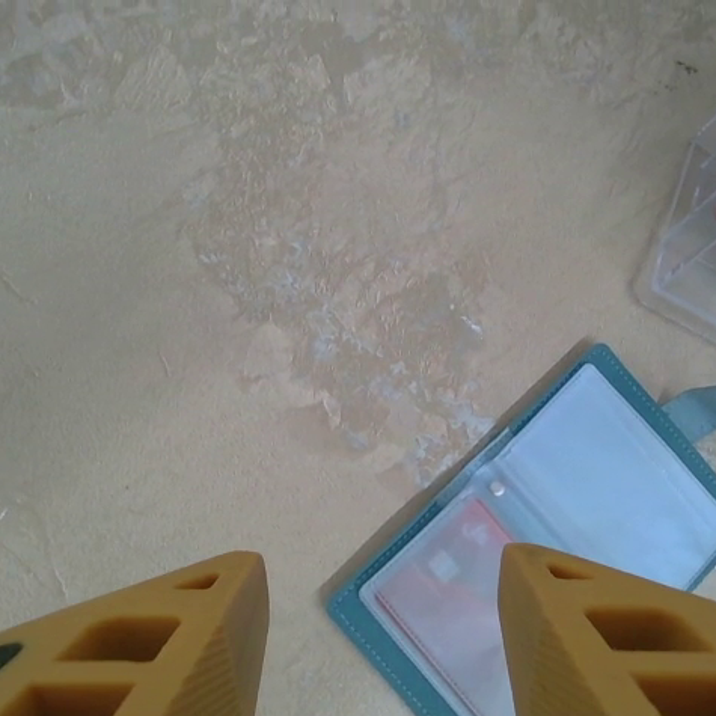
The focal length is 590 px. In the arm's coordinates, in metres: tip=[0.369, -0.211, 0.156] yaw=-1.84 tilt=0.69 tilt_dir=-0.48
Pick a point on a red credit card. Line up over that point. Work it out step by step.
Red credit card: pixel (437, 594)
Where the gripper would land: (315, 522)
Gap right in the image ~ 0.048 m
Gap up in the image ~ -0.027 m
Image right, in the arm's axes = (cos(yaw), sin(yaw)) = (cos(-1.84), sin(-1.84)) = (-0.266, -0.964)
Image up, in the arm's axes = (-sin(yaw), cos(yaw)) = (0.964, -0.266)
Move = gap right * image right + gap up * image up = 0.048 * (-0.266, -0.964) + (-0.027) * (0.964, -0.266) = (-0.039, -0.039) m
New position = tip + move = (0.369, -0.211) + (-0.039, -0.039) = (0.330, -0.250) m
Length of the move = sqrt((-0.039)**2 + (-0.039)**2) = 0.055 m
Lined up before the move (within 0.02 m)? 0.055 >= 0.02, so no
